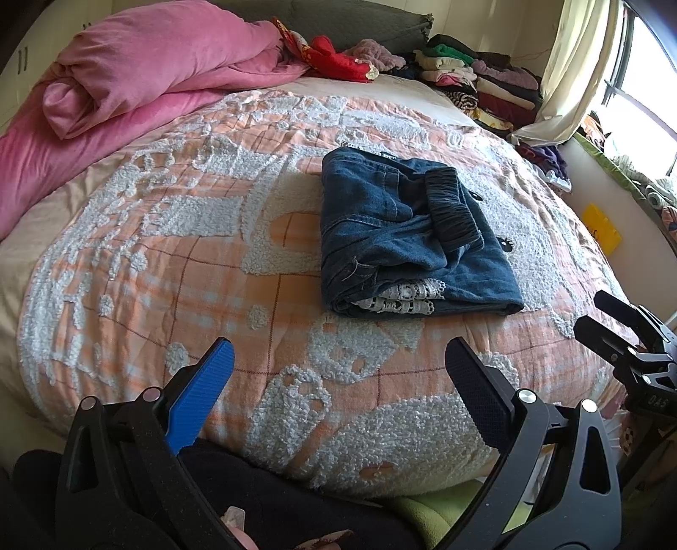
Can you measure the blue denim pants located at <402, 233> to the spot at pixel <138, 243>? Answer: Looks like 233 millimetres.
Answer this for the image: the spot at pixel <291, 122> closer to the camera than the spot at pixel <309, 373>? Write 1 for yes and 0 for no. Answer: 0
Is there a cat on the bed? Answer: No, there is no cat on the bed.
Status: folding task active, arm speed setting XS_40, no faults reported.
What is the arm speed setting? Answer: The arm speed setting is XS_40.
How far off is the blue denim pants located at <402, 233> from whoever took this picture? Answer: Depth: 179 millimetres.
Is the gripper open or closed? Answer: The gripper is open.
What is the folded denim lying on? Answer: It is lying on a bed with a peach plaid and white textured cover.
